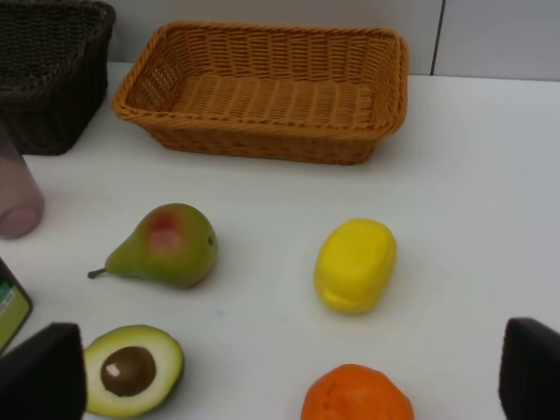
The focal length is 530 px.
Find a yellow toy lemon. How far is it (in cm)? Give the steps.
Pixel: (354, 265)
Endpoints: (339, 311), (370, 220)
Apparent size = sqrt((370 - 339)**2 + (311 - 220)**2) = 96 px
Real size ~ 7.8 cm
Distance = focal length * real size / apparent size = 530 * 7.8 / 96 = 43.1 cm
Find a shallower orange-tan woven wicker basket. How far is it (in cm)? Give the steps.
Pixel: (263, 141)
Endpoints: (119, 86), (407, 98)
Apparent size = sqrt((407 - 119)**2 + (98 - 86)**2) = 288 px
Real size ~ 29.6 cm
Distance = focal length * real size / apparent size = 530 * 29.6 / 288 = 54.5 cm
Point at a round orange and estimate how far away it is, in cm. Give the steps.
Pixel: (358, 402)
Endpoints: (307, 392), (402, 392)
Apparent size = 402 - 307 = 95 px
Real size ~ 6.1 cm
Distance = focal length * real size / apparent size = 530 * 6.1 / 95 = 34.0 cm
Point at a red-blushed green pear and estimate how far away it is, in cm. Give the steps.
Pixel: (164, 248)
Endpoints: (129, 236), (217, 252)
Apparent size = sqrt((217 - 129)**2 + (252 - 236)**2) = 89 px
Real size ~ 7.6 cm
Distance = focal length * real size / apparent size = 530 * 7.6 / 89 = 45.3 cm
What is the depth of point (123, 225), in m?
0.522
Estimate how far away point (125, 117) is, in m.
0.527
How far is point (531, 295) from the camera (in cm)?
44.0
